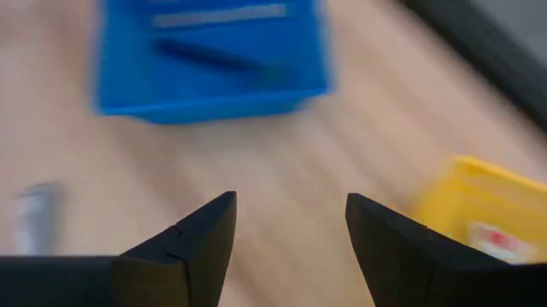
Which way do you shift the gripper sideways to widen the gap between it and the yellow basket at (483, 207)?
=> left
how far and which way, in camera directions (left/right, up/down, forward/back), is the blue basket at (160, 89) from the yellow basket at (483, 207)?
=> 24.3 centimeters to the left; 9.3 centimeters up; 4.5 centimeters forward
